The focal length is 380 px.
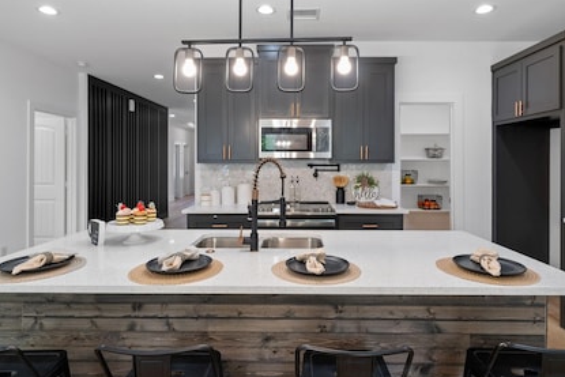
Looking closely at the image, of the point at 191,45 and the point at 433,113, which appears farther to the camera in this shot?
the point at 433,113

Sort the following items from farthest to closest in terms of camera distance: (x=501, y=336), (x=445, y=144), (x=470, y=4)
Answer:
(x=445, y=144), (x=470, y=4), (x=501, y=336)

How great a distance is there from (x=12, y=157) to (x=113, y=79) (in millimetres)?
2097

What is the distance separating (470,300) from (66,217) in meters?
5.33

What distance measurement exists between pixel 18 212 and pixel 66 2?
2.59 m

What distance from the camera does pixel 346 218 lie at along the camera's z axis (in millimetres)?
3732

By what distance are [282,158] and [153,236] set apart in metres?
1.88

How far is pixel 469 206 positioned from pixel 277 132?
7.43 ft

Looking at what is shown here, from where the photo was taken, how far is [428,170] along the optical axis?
5.05 meters

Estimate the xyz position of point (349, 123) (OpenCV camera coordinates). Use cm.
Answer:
(72, -71, 397)

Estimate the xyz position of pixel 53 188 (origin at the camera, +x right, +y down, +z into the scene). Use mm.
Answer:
(-3153, -21, 5337)

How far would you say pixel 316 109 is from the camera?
13.0 feet

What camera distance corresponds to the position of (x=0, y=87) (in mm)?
4092

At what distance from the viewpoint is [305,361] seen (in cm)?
151

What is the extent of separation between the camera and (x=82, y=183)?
5.44 m

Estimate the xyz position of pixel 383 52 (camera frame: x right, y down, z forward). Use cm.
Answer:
(114, -153, 409)

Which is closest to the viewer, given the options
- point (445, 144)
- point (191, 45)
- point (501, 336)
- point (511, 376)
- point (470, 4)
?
point (511, 376)

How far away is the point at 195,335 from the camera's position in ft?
5.72

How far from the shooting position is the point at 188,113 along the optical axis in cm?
1015

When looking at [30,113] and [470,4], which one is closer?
[470,4]

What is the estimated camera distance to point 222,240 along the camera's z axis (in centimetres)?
235

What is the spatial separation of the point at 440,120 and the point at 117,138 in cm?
523

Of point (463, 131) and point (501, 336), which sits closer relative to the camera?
point (501, 336)
